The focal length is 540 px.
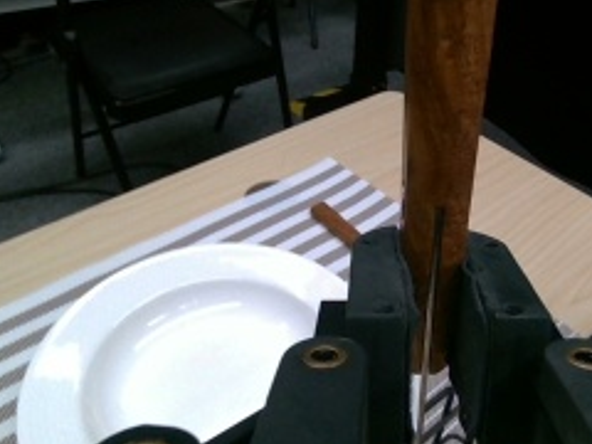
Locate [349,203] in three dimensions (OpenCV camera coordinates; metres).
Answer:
(0.050, -0.017, 0.491)

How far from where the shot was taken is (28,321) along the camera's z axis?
40.5 cm

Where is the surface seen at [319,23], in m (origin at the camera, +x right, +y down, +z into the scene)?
(0.110, -0.852, 2.356)

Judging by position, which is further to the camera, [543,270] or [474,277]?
[543,270]

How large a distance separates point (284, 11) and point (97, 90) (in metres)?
1.55

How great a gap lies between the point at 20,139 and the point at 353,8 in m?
1.50

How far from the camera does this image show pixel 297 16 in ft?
7.96

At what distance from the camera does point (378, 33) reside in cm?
157.5

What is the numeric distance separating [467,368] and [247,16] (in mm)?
2549

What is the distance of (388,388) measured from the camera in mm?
76

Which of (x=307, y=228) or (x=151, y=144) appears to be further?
(x=151, y=144)

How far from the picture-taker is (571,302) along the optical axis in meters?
0.39

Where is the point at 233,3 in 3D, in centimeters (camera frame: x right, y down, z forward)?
(-27.2, -99.1, 256.0)

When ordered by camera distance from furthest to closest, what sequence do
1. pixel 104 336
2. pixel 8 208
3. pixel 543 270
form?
1. pixel 8 208
2. pixel 543 270
3. pixel 104 336

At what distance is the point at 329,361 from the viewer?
70 millimetres

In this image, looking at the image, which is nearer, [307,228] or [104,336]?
[104,336]

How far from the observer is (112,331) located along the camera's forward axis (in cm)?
36.1

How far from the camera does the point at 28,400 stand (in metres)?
0.32

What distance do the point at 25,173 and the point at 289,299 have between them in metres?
1.43

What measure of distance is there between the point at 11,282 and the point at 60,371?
131mm

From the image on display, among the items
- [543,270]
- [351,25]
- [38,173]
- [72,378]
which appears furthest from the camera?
[351,25]

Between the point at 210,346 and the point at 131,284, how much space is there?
69 mm

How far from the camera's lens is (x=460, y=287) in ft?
0.29
